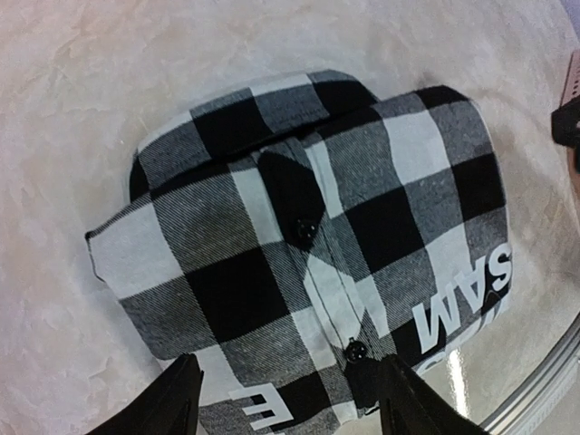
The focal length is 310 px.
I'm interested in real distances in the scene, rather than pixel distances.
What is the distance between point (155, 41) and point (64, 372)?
242 millimetres

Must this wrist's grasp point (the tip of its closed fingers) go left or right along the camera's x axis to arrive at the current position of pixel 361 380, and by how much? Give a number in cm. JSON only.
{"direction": "right", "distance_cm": 4.1}

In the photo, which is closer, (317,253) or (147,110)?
(317,253)

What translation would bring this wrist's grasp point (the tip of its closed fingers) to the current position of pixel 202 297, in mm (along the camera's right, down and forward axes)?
(-40, -13, 44)

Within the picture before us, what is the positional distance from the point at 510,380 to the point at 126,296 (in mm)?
392

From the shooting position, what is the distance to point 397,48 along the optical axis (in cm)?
21.8

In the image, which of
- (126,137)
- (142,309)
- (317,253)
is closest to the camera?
(142,309)

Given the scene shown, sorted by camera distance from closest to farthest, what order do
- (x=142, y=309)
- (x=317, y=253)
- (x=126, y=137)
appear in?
(x=142, y=309)
(x=317, y=253)
(x=126, y=137)

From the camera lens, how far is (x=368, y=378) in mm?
155

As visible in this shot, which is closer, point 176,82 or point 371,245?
point 371,245

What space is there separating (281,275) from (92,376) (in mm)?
158

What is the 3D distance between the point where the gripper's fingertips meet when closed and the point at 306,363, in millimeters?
61

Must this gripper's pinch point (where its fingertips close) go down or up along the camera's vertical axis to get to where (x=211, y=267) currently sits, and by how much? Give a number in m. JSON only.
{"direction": "up", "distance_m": 0.027}

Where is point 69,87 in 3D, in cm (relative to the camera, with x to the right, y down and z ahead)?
(-14.9, -8.6, 16.2)

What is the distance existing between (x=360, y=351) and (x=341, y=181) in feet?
0.30

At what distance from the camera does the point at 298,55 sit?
0.653 ft

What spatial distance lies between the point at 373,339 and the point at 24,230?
232 mm

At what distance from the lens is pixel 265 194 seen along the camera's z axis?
143 mm

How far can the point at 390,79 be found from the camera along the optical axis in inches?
8.51

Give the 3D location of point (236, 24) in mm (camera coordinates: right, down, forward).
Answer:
(-37, -134, 189)

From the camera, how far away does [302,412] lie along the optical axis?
0.15m

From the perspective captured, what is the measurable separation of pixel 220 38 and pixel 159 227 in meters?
0.14

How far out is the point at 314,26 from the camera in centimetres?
20.2

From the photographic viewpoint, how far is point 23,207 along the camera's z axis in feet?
0.51

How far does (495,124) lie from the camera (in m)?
0.24

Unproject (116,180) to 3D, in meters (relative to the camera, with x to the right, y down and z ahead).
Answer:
(-0.107, -0.020, 0.172)

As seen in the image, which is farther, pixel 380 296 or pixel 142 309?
pixel 380 296
